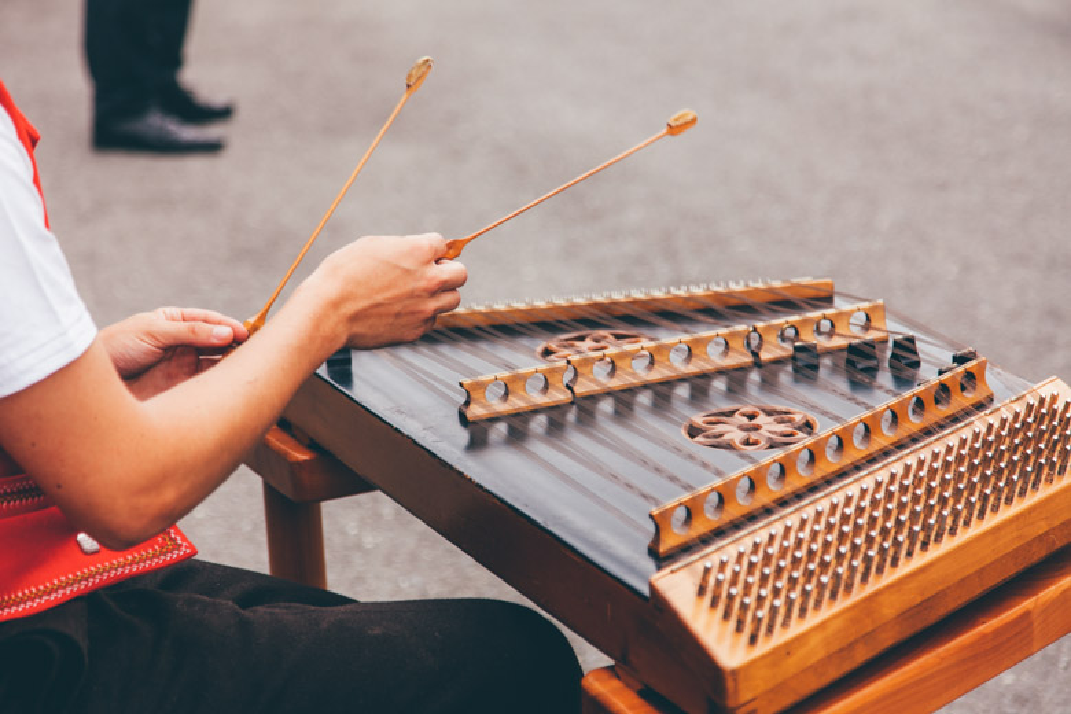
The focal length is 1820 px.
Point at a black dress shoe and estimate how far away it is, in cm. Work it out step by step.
Pixel: (154, 135)
Edges: (94, 131), (221, 139)
Apparent size = √((221 - 94)² + (139 - 131)²) = 127 px
Actual size ≈ 25.8 cm
Distance from the camera = focal length × actual size / apparent size = 1820 × 25.8 / 127 = 369.7 cm
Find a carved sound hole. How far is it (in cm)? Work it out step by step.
Pixel: (750, 427)
Edges: (684, 430), (817, 426)
Apparent size = √((817 - 684)² + (430 - 426)²) = 133 px
Actual size ≈ 9.2 cm
Distance from the camera = focal length × actual size / apparent size = 1820 × 9.2 / 133 = 125.9 cm
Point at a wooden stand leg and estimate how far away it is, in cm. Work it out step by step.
Pixel: (294, 538)
Edges: (265, 481), (315, 586)
Apparent size = √((315 - 265)² + (586 - 481)²) = 116 px
Actual size ≈ 10.2 cm
Distance from the camera = focal length × actual size / apparent size = 1820 × 10.2 / 116 = 160.0 cm
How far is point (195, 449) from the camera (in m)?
1.112
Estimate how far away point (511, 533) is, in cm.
117.4
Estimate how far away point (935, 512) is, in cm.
113.4
